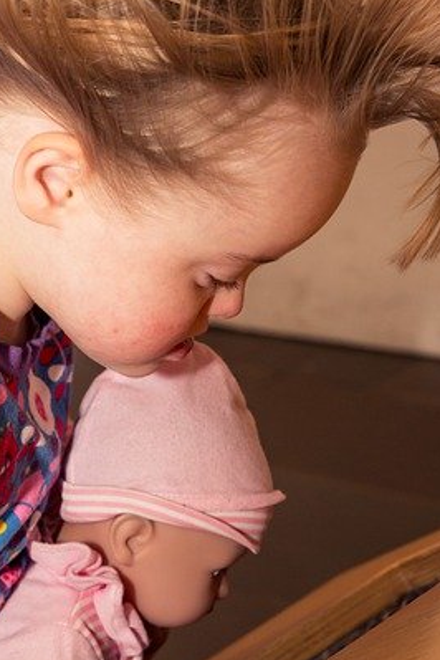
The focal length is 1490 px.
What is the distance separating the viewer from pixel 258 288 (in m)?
3.00

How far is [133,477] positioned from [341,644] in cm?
19

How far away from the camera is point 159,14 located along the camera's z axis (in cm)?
79

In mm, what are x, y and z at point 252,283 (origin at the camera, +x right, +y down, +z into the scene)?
(65, -93, 2997)

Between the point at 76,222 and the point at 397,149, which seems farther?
the point at 397,149

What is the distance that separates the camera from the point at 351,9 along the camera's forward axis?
822mm

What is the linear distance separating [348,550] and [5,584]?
1040 mm

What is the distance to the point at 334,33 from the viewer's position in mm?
823

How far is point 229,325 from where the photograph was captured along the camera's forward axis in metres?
3.03

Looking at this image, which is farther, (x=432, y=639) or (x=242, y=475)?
(x=242, y=475)

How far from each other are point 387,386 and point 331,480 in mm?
453

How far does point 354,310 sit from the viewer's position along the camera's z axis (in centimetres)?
290

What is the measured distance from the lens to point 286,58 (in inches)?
31.8

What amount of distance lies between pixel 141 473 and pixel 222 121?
0.33 meters

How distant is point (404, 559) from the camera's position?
1.11 metres

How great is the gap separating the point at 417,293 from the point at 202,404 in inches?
69.7

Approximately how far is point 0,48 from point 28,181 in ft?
0.25

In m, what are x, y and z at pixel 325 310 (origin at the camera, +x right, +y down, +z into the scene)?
(0.21, -0.04, 2.94)

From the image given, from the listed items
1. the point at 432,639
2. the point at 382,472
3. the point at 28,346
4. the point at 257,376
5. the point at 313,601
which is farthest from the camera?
the point at 257,376

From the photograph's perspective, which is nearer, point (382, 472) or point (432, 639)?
point (432, 639)

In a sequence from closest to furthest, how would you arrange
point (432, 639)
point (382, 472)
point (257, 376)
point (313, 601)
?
1. point (432, 639)
2. point (313, 601)
3. point (382, 472)
4. point (257, 376)

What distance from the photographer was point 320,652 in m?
1.05

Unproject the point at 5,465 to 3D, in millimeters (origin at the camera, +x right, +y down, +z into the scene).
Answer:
(-140, 88, 968)
